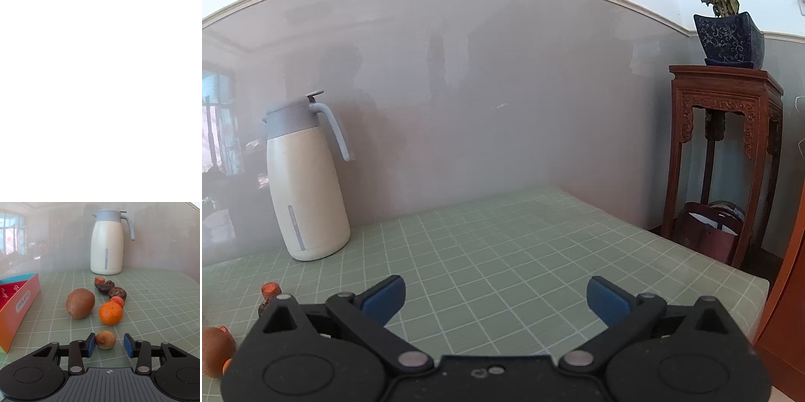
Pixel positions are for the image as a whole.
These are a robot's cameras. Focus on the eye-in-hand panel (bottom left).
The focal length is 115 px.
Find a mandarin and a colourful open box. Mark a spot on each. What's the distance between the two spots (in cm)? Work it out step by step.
Mandarin: pixel (110, 313), depth ≈ 17.5 cm
Colourful open box: pixel (17, 306), depth ≈ 16.6 cm
Gap in the image plane ≈ 17.6 cm
Depth gap = 17.5 - 16.6 = 0.9 cm
Total distance = sqrt(gap in the image plane^2 + depth gap^2) = sqrt(17.6^2 + 0.9^2) = 17.6 cm
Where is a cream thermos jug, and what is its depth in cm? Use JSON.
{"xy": [107, 243], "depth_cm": 35.4}
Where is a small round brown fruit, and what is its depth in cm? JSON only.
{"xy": [105, 339], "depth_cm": 13.3}
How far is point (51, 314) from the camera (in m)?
0.207
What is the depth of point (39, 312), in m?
0.212
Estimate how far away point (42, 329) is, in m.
0.173
